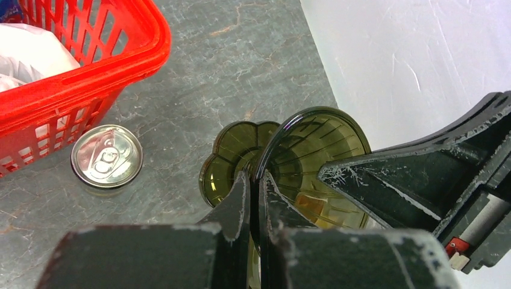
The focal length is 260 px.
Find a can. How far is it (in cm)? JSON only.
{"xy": [107, 156], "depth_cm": 22.0}
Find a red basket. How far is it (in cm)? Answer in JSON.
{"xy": [59, 96], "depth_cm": 13.1}
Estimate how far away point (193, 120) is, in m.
0.429
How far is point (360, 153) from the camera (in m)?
0.187
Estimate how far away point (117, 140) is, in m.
0.227
